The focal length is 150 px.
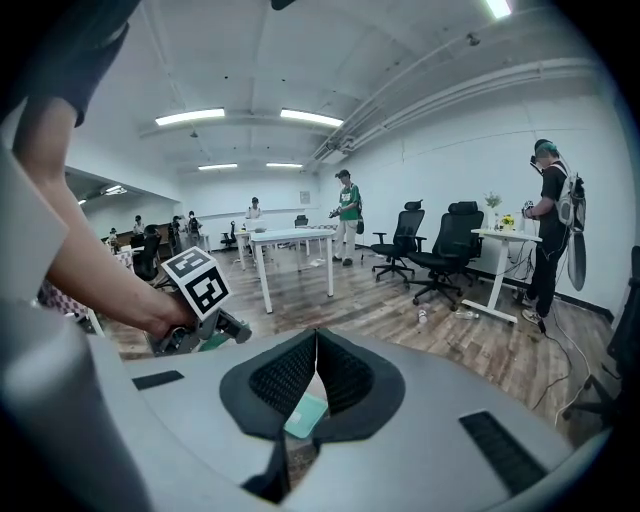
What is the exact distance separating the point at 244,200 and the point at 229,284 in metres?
4.059

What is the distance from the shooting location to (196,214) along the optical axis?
444.9 centimetres

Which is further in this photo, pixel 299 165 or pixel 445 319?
pixel 299 165

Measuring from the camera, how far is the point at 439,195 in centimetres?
218.3

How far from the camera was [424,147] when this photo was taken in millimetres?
2182

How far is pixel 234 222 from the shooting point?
510.9 centimetres

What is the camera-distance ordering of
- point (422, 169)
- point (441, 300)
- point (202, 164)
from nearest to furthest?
point (441, 300) → point (422, 169) → point (202, 164)

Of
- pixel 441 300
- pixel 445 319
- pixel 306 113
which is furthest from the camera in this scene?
pixel 306 113

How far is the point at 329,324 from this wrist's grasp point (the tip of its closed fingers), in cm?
124.4

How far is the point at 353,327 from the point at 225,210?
565.9 cm

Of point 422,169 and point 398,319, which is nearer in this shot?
point 398,319

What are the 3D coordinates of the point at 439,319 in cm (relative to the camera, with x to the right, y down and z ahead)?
(107.3, 57.9, 105.0)

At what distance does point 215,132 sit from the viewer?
2.782 m

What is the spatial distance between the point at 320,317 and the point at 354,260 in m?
1.991

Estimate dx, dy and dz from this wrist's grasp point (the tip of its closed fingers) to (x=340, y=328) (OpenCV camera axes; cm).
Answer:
(19.4, 56.1, 104.9)

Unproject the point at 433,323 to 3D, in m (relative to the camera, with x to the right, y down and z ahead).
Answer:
(0.982, 0.592, 1.024)

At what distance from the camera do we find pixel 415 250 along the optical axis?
1.934 metres

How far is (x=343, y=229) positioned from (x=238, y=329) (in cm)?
281.7

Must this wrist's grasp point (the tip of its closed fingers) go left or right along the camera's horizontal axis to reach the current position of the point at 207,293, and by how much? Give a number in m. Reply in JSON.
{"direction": "left", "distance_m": 0.147}

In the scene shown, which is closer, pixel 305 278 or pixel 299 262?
pixel 305 278

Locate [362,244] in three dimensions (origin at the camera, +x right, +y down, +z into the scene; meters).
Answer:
(1.335, -0.279, 4.371)

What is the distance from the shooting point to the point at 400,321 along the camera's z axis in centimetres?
113.8

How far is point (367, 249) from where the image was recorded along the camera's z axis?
4.157 metres

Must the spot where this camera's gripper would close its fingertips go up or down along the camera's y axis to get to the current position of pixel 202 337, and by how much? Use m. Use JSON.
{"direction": "down", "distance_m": 0.068}

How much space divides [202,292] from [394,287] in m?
1.993

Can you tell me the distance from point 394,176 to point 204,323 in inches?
152.78

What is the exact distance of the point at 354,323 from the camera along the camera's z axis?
3.946 feet
